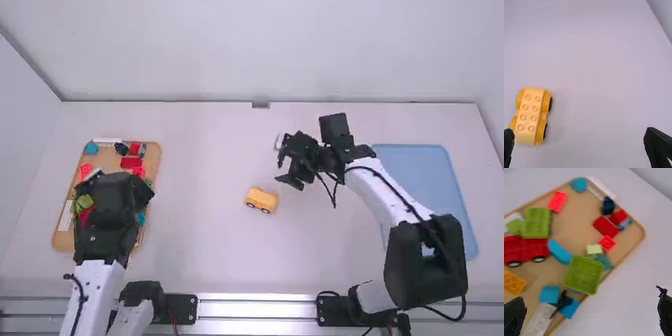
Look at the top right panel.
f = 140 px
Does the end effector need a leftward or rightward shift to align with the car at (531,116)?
Easy: left.

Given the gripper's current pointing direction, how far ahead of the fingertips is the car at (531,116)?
Something like 0.10 meters.

